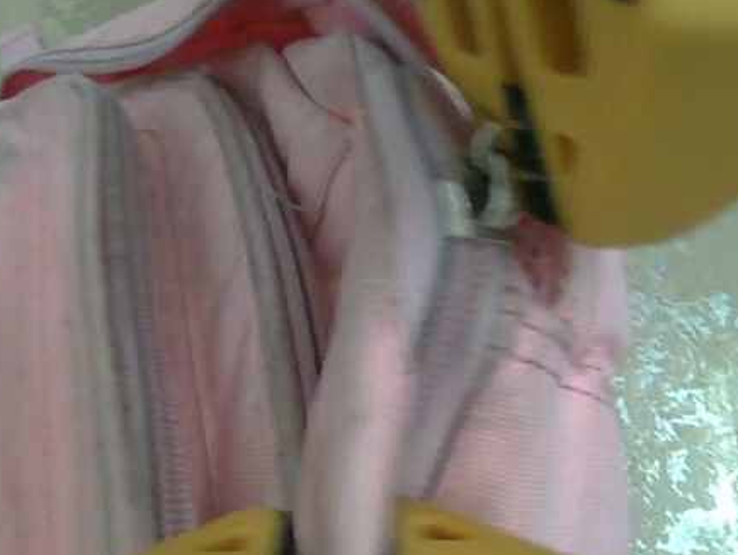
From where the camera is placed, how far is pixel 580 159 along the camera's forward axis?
0.228 feet

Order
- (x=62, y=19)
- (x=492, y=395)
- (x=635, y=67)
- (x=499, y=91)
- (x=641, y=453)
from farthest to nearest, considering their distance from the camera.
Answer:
(x=62, y=19) → (x=641, y=453) → (x=492, y=395) → (x=499, y=91) → (x=635, y=67)

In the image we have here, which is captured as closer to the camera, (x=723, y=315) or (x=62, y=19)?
(x=723, y=315)

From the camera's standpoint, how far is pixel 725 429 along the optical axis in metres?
0.246

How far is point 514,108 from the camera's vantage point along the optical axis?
7.9 cm

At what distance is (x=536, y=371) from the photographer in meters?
0.106

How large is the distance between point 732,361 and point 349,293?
0.699 ft

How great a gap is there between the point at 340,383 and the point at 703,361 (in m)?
0.212

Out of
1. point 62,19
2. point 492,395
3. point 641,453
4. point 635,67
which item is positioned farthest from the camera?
point 62,19

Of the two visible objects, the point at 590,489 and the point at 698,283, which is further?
the point at 698,283

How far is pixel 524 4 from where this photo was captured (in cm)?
6.6

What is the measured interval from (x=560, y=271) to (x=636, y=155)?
0.046m

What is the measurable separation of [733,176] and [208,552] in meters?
0.070

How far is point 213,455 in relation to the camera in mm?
139

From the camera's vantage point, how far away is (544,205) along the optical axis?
8.5cm

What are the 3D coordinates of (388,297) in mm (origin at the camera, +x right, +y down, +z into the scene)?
(3, 3, 95)

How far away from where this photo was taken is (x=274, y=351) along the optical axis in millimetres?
137

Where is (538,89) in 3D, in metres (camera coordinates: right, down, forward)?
(0.018, -0.020, 0.071)

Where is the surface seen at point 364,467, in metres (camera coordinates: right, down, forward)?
(-0.001, 0.024, 0.084)

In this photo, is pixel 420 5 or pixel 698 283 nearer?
pixel 420 5

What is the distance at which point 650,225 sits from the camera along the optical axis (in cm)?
7.9

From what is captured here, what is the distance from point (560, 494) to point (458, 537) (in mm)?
30

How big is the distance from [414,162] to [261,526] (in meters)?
0.059
